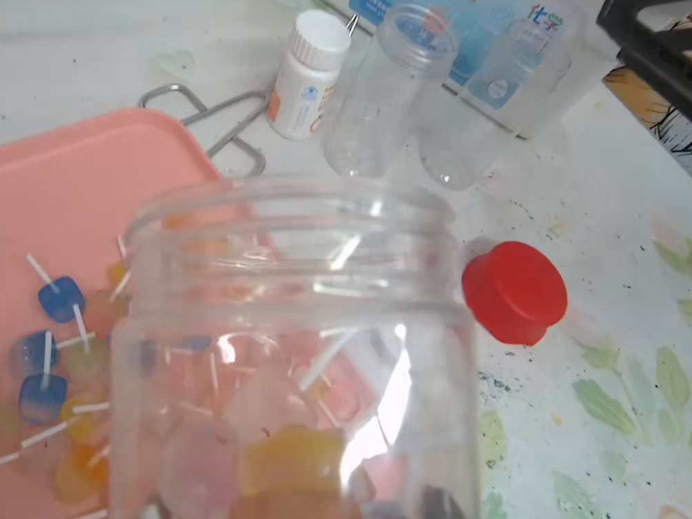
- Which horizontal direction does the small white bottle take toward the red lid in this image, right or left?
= right
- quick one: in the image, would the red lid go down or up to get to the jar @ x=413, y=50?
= up
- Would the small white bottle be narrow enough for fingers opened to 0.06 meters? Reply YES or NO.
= YES.
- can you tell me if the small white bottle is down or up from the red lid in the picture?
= up
